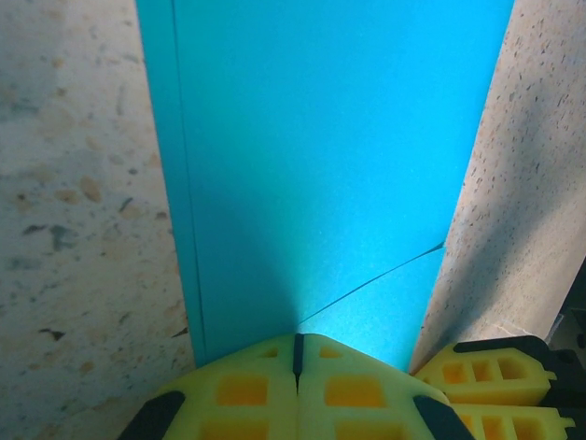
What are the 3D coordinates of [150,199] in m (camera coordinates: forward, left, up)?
(0.055, 0.022, 0.003)

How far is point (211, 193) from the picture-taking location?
62mm

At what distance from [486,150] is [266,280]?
10.2 cm

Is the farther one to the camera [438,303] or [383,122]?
[438,303]

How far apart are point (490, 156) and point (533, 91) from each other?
0.113ft

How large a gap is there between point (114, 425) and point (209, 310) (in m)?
0.03

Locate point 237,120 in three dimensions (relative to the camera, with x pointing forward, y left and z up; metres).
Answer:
(0.060, 0.009, 0.017)

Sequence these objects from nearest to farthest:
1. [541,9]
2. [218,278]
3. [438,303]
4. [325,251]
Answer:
[218,278] → [325,251] → [541,9] → [438,303]

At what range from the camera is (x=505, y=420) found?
13.8 cm

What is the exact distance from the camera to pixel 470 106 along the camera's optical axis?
0.11m

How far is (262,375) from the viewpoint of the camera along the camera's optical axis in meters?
0.07

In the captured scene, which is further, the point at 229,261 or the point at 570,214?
the point at 570,214

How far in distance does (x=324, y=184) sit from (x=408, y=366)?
4.69 inches

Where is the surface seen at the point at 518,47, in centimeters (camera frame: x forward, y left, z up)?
(11.9, -7.5, 5.7)

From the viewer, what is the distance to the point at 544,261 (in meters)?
0.29

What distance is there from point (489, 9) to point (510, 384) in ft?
0.46

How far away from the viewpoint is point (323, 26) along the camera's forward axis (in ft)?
0.21

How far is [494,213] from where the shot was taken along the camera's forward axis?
0.16 meters

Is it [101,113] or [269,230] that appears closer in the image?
[101,113]

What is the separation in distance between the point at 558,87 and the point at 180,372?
0.19m

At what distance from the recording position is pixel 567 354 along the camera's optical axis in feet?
0.51

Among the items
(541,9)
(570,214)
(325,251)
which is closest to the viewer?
(325,251)

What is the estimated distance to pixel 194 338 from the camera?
0.07 metres
